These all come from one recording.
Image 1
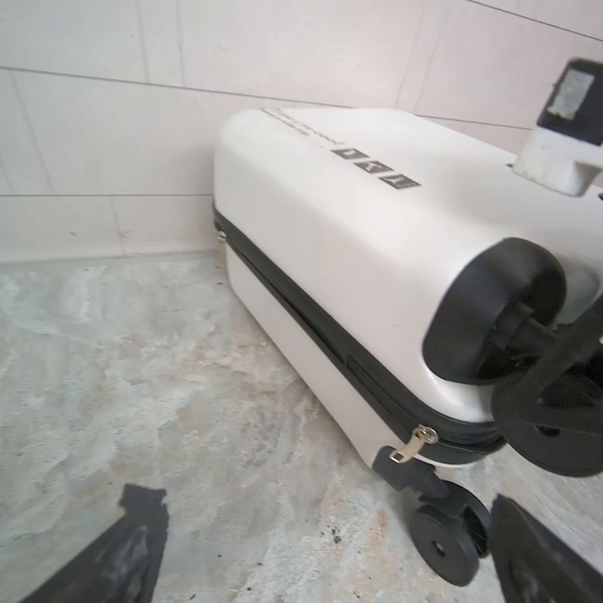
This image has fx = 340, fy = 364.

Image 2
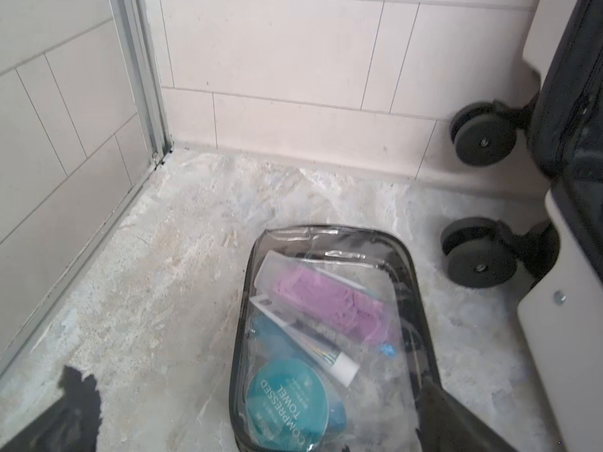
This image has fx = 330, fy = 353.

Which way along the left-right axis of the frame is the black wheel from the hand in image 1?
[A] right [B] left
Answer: A
